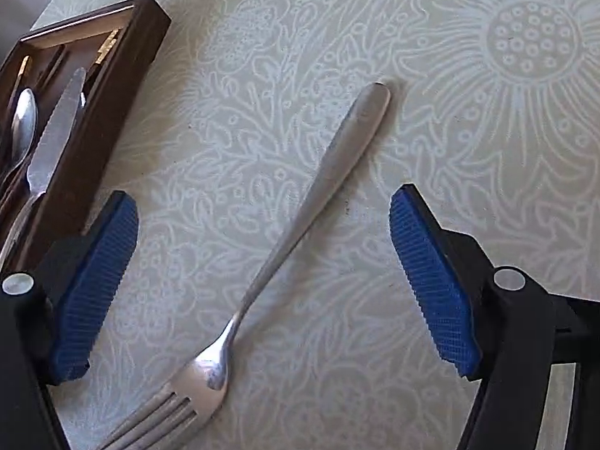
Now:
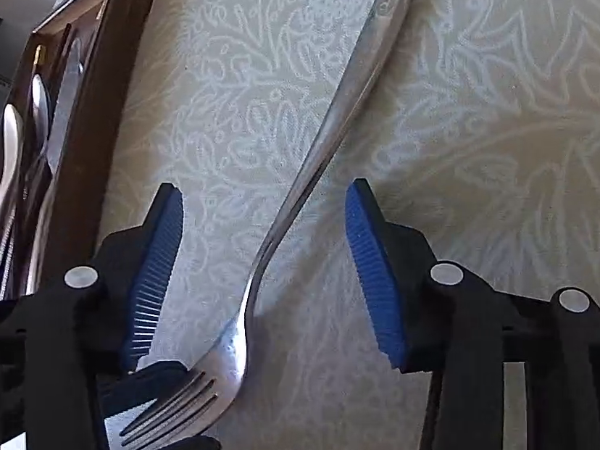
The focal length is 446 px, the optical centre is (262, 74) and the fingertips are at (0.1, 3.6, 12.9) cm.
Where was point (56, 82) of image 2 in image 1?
[45, 100]
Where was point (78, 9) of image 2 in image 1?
[76, 33]
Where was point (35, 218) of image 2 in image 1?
[4, 228]
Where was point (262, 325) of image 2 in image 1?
[242, 365]
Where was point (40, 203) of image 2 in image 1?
[13, 216]
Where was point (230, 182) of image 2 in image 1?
[227, 241]
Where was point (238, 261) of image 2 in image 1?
[227, 310]
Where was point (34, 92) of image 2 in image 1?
[20, 103]
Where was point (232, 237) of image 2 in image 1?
[224, 288]
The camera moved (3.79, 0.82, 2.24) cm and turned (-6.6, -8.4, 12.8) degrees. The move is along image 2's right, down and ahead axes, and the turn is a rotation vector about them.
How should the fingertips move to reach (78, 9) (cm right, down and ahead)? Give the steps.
Same point in image 1: (76, 33)
Lens distortion: noticeable, but triangulation still works here
Without the rotation = (76, 33) rotated by (6.6, 8.4, -12.8) degrees = (137, 18)
Shift in x = 137 - 78 = 59 px
Pixels from centre = 137 - 262 = -125 px
Depth = (focal length * move right - pixels from centre * move ahead) / shift = (446 * 3.79 - (-125) * 2.24) / 59 = (1690.34 - (-280)) / 59 = 1970.34 / 59 = 33.4 cm
Right of the camera ≈ -14.8 cm
Down from the camera ≈ -5.3 cm
From the fingertips = (right, down, depth) - fingertips = (-14.8, -5.3, 33.4) - (0.1, 3.6, 12.9) = (-14.9, -8.9, 20.5) cm
Would the fingertips close on that exact spot? no
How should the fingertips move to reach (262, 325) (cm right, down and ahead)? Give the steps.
Same point in image 1: (242, 365)
Lens distortion: too large to triangulate
Depth ≈ 12.9 cm
Right of the camera ≈ 0.0 cm
Down from the camera ≈ 8.2 cm
From the fingertips = (right, down, depth) - fingertips = (0.0, 8.2, 12.9) - (0.1, 3.6, 12.9) = (-0.1, 4.6, 0.0) cm
Would the fingertips close on that exact spot? no
